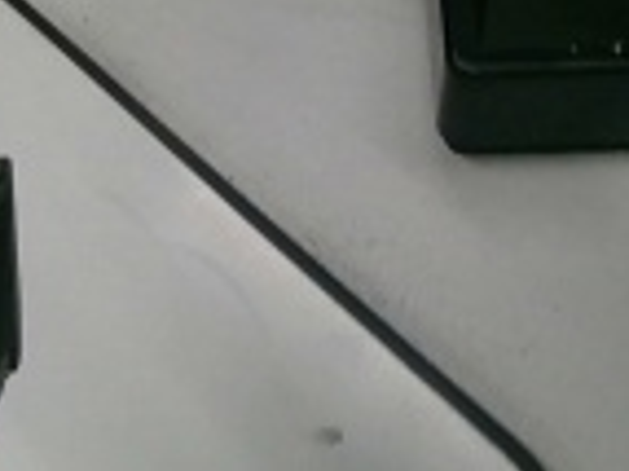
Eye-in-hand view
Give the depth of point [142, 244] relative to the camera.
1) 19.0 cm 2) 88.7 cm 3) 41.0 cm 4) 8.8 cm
1)
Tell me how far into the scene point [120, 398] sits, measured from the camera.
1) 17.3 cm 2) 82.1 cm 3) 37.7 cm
1)
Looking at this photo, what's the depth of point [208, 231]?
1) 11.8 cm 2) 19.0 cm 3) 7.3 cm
2)
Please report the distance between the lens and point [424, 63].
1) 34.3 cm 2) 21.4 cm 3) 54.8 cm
2)
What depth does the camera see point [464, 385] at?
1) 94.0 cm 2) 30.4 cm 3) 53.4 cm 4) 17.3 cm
4)
